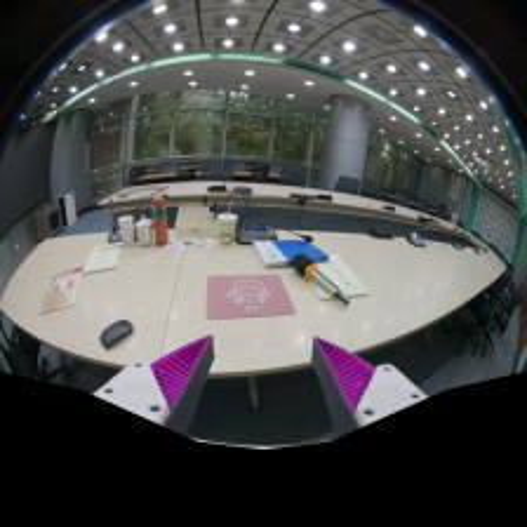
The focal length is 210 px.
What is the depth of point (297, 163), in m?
5.646
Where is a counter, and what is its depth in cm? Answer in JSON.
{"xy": [201, 264], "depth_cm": 77.4}
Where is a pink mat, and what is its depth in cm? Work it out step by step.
Pixel: (248, 295)
Edges: (208, 297), (288, 297)
Size in pixels = 288 - 208 = 80 px
Physical size ≈ 25.2 cm
Depth = focal length · physical size / size in pixels = 210 · 25.2 / 80 = 66.2 cm
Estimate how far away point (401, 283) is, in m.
0.793
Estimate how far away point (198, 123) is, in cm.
429.9
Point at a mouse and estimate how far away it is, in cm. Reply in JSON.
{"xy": [116, 332], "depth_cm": 40.0}
